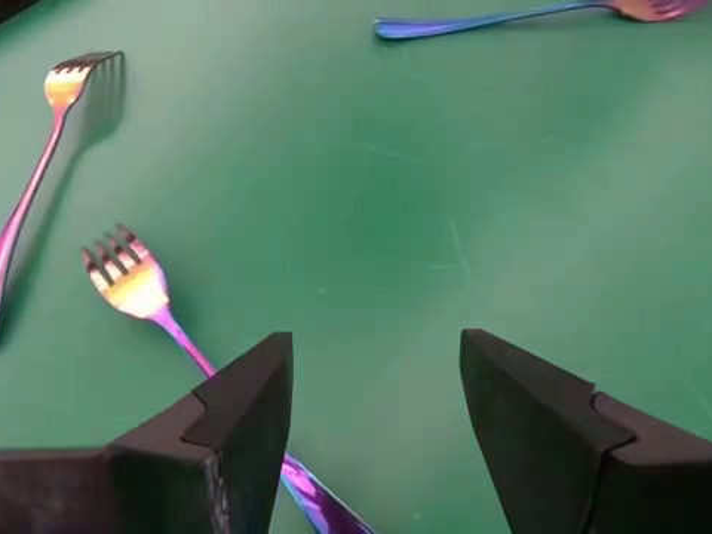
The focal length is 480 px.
From the hand's current position, the iridescent fork at (414, 27) is to the right.
Seen from the wrist camera, the iridescent fork at (414, 27) sits off the gripper axis vertically, at 3.8 in up.
Seen from the camera, the iridescent fork at (414, 27) lies at a depth of 11.2 in.
